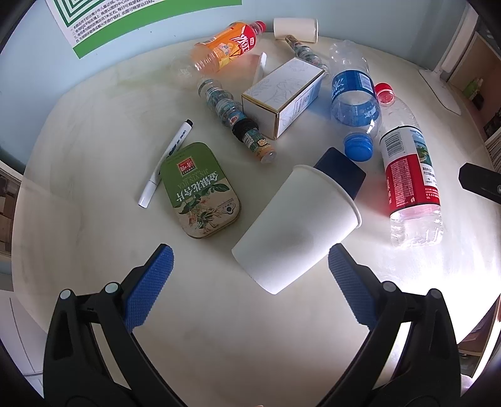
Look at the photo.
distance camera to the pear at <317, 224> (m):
Can't see any pear
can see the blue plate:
Nope
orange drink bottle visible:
Yep
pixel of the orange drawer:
No orange drawer in this image
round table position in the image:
<94, 150>
